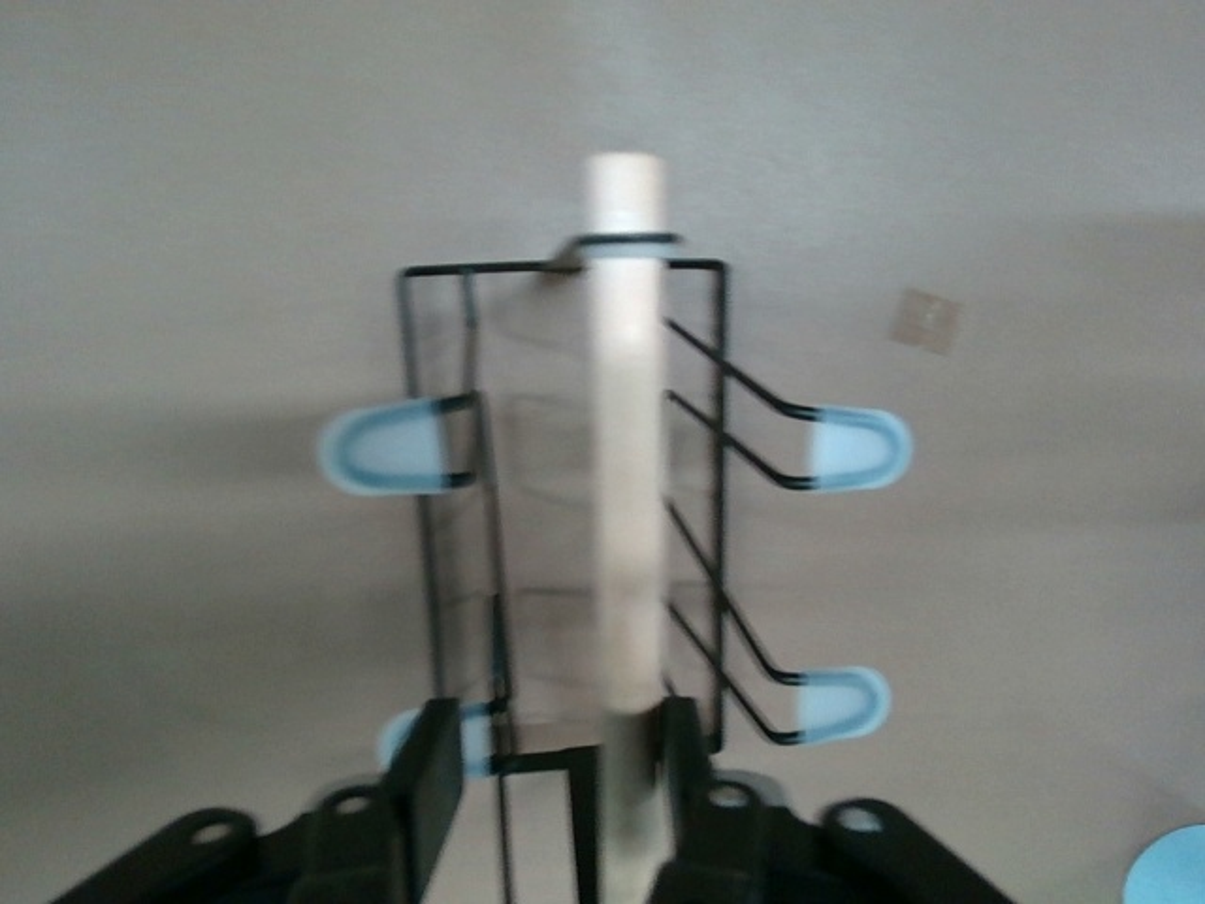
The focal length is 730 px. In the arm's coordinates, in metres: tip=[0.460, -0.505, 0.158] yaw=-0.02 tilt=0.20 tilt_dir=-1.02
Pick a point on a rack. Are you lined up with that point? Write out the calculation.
Rack: at (567, 530)
Where the gripper would land: (544, 508)
Gap right in the picture: about 0.009 m
Gap up in the picture: about -0.010 m
Picture right, in the arm's axes = (cos(yaw), sin(yaw)) = (cos(-0.02), sin(-0.02)) = (1.000, -0.020)
Picture up, in the arm's axes = (-sin(yaw), cos(yaw)) = (0.020, 1.000)
Move = gap right * picture right + gap up * picture up = 0.009 * (1.000, -0.020) + (-0.010) * (0.020, 1.000) = (0.009, -0.010) m
Goal = tip + move = (0.460, -0.505) + (0.009, -0.010) = (0.469, -0.515) m
Length of the move = sqrt(0.009^2 + (-0.010)^2) = 0.013 m
Lined up (within 0.02 m)? 0.013 < 0.02, so yes
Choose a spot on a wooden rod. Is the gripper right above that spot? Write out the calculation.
Wooden rod: at (622, 454)
Where the gripper would land: (544, 508)
Gap right in the picture: about 0.014 m
Gap up in the picture: about 0.066 m
Picture right, in the arm's axes = (cos(yaw), sin(yaw)) = (cos(-0.02), sin(-0.02)) = (1.000, -0.020)
Picture up, in the arm's axes = (-sin(yaw), cos(yaw)) = (0.020, 1.000)
Move = gap right * picture right + gap up * picture up = 0.014 * (1.000, -0.020) + 0.066 * (0.020, 1.000) = (0.015, 0.066) m
Goal = tip + move = (0.460, -0.505) + (0.015, 0.066) = (0.475, -0.439) m
Length of the move = sqrt(0.015^2 + 0.066^2) = 0.068 m
Lined up (within 0.02 m)? 0.068 >= 0.02, so no
